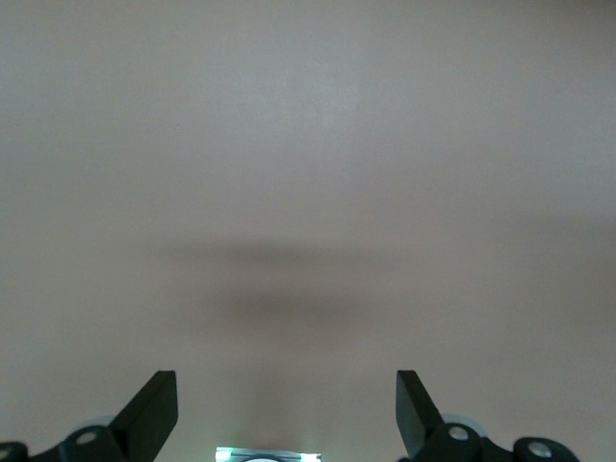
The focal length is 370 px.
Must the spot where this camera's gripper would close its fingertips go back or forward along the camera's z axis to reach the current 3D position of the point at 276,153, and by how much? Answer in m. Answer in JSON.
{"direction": "forward", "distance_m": 0.402}

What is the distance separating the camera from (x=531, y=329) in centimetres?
64.4

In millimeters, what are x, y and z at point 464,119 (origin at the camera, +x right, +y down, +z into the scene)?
(234, -176, 566)

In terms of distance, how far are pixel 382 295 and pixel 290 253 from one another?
170 mm

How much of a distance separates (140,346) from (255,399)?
0.217 metres

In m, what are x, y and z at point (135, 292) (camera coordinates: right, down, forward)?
(-0.286, 0.093, 0.603)

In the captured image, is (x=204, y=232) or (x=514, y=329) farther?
(x=514, y=329)

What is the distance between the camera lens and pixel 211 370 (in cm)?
63.8

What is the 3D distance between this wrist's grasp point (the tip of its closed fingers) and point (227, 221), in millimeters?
446

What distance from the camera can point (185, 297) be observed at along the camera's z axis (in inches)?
23.96

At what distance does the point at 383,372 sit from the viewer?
0.651 meters

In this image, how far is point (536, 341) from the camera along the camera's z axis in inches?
25.55

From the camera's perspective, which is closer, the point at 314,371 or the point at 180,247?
the point at 180,247

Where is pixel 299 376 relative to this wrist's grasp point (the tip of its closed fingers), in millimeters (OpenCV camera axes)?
(-9, 184, 482)

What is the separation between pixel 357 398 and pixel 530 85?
0.583 meters

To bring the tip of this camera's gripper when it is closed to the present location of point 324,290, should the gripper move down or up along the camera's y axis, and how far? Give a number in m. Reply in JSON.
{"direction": "down", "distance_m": 0.028}

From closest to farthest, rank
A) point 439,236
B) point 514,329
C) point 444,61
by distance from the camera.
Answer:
point 444,61 → point 439,236 → point 514,329

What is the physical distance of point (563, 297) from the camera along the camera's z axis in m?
0.634

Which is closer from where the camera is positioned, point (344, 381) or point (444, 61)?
point (444, 61)

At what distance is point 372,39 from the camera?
0.537 metres

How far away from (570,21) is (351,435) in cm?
75.4

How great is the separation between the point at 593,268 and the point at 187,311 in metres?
0.684

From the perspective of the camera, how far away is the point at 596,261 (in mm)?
621

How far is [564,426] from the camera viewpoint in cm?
68.8

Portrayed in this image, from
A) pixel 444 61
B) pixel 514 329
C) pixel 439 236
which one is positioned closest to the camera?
pixel 444 61

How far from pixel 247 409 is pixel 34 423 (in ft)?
1.221

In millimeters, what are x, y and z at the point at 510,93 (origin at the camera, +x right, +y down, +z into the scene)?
(302, -214, 560)
